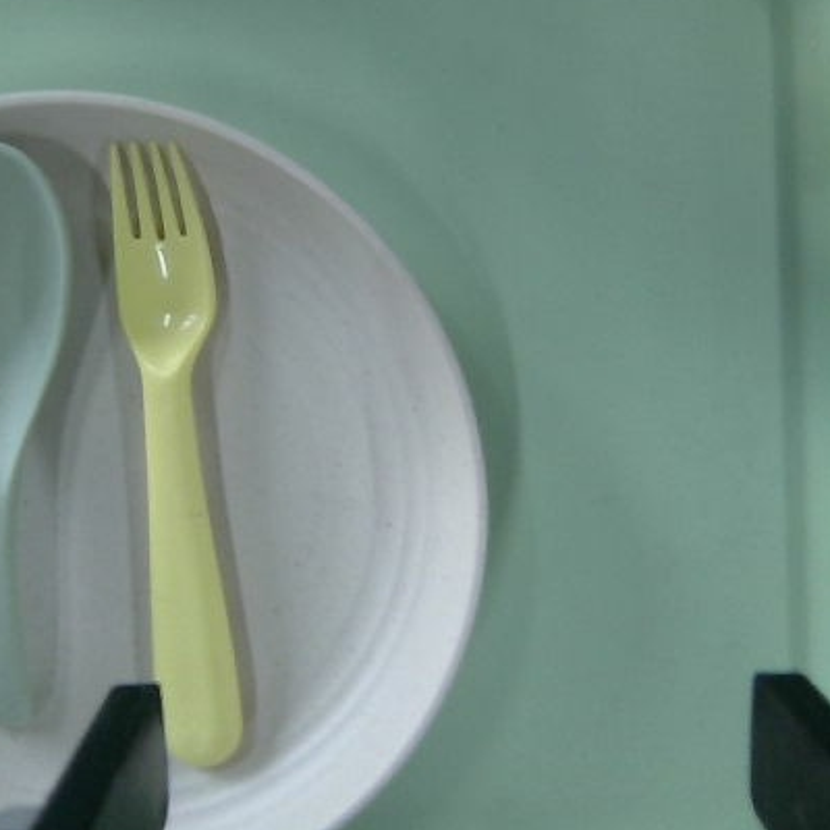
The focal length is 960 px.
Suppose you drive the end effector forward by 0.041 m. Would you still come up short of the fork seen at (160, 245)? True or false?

true

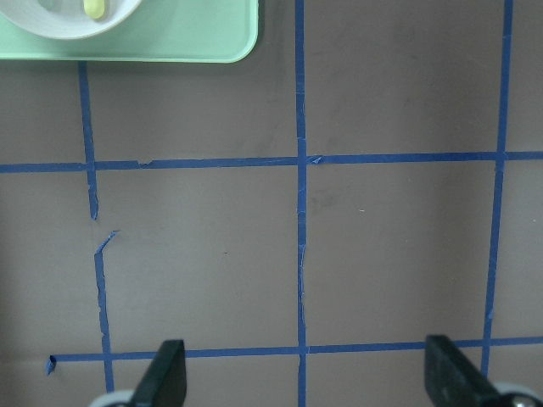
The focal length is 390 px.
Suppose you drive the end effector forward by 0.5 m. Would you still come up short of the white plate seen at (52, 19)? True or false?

false

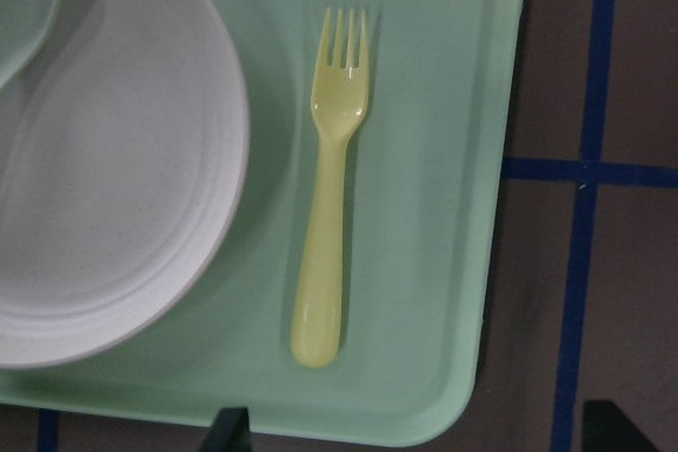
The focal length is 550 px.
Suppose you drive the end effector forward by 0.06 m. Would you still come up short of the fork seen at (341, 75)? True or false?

true

